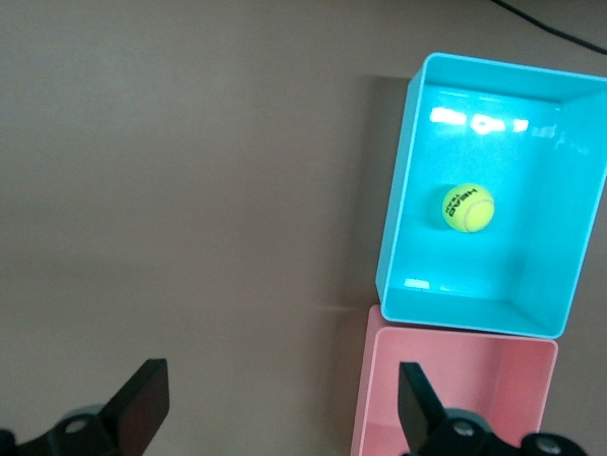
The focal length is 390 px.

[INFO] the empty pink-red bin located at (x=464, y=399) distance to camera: 0.619 m.
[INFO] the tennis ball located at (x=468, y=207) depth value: 0.499 m.
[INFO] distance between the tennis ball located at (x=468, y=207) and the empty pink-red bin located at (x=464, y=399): 0.327 m.
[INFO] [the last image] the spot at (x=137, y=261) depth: 0.577 m.
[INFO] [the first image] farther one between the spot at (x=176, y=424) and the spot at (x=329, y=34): The spot at (x=176, y=424).
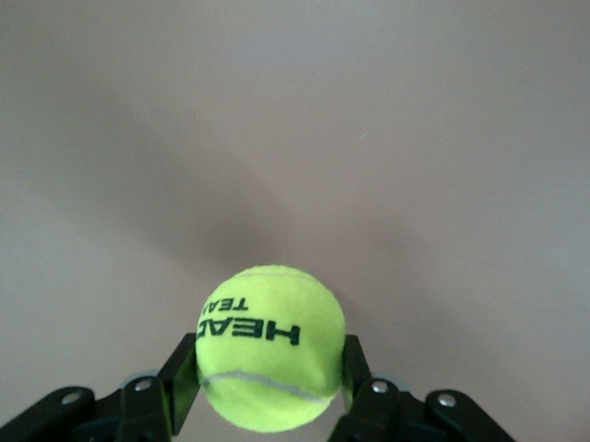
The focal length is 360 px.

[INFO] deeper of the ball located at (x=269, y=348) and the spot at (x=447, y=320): The spot at (x=447, y=320).
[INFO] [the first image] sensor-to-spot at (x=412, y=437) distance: 0.126 m.
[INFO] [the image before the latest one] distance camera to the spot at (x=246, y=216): 0.565 m.
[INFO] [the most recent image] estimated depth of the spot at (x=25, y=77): 0.205 m.
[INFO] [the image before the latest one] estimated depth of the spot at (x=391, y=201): 0.532 m.
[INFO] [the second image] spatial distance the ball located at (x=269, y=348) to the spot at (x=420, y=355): 0.129 m.
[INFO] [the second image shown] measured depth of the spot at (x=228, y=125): 0.195 m.
